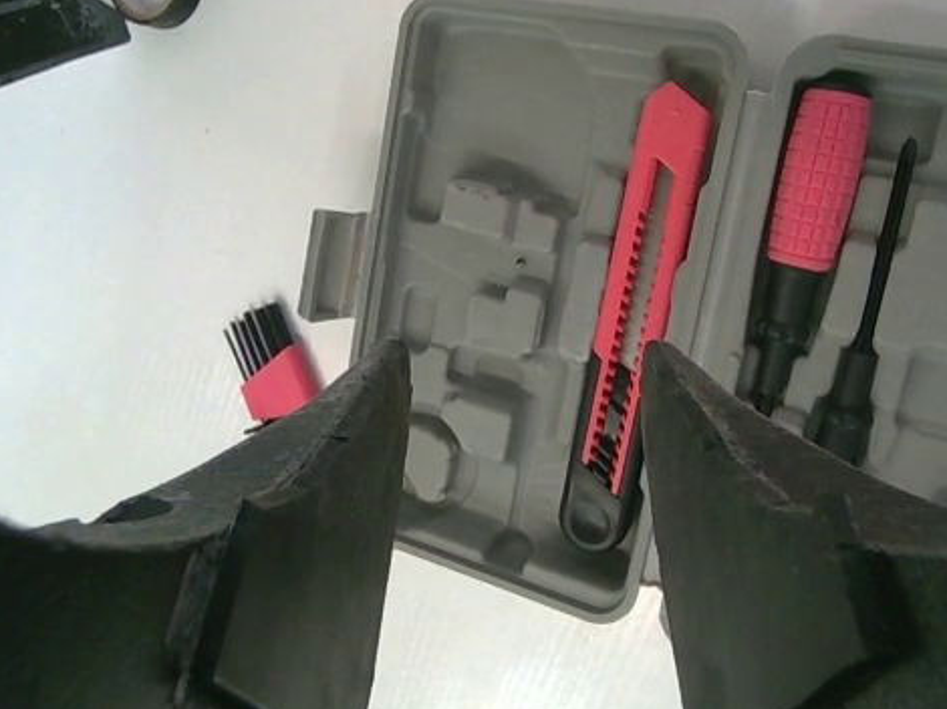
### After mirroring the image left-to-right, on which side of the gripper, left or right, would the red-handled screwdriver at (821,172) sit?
Left.

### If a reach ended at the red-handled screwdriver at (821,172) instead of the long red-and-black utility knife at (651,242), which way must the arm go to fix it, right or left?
Left.

